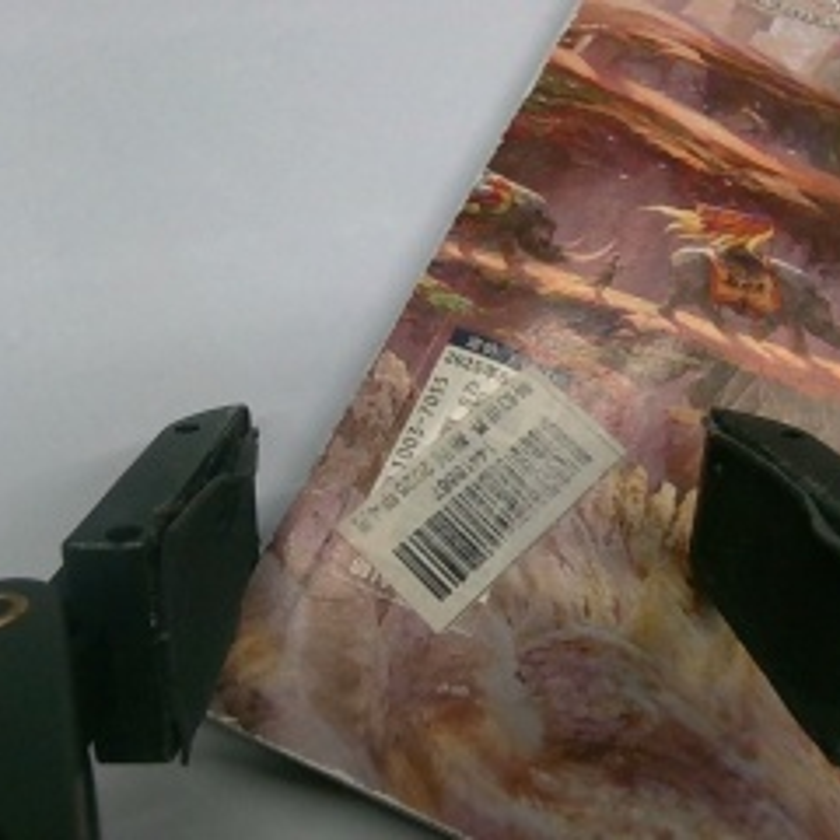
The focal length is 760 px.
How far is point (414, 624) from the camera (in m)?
0.099
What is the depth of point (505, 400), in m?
0.116
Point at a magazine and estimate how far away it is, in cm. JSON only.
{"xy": [785, 351], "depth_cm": 12.5}
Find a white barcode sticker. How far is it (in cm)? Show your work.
Location: (484, 491)
Opposite edges: (434, 444), (530, 541)
Size in the image = √((530 - 434)² + (541 - 444)²) = 136 px
Actual size ≈ 1.9 cm
Distance from the camera = focal length · actual size / size in the image = 760 · 1.9 / 136 = 10.6 cm
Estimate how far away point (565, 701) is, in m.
0.096
